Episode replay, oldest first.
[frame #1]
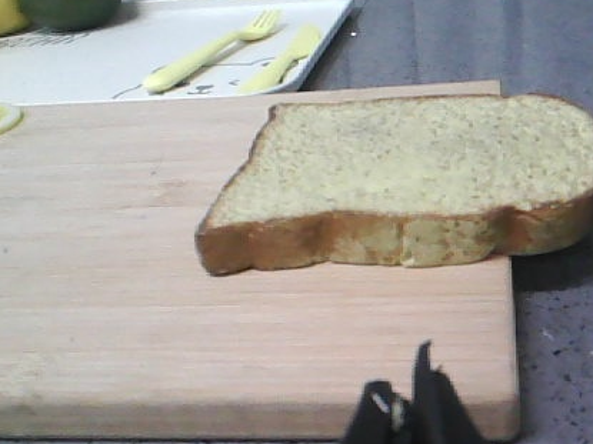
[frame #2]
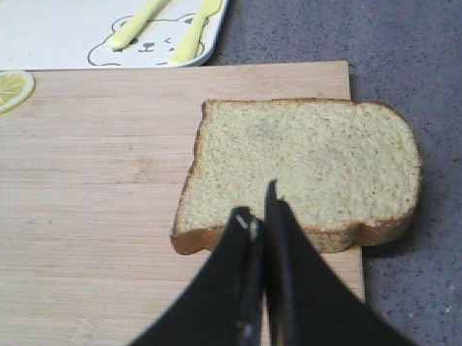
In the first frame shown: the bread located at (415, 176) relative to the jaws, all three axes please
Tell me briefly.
0.1 inches right, 0.1 inches up and 5.9 inches forward, gripper frame.

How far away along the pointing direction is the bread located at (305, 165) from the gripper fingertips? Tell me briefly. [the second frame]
6.6 inches from the fingertips.

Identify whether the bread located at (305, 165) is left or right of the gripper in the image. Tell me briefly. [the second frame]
Should be right.

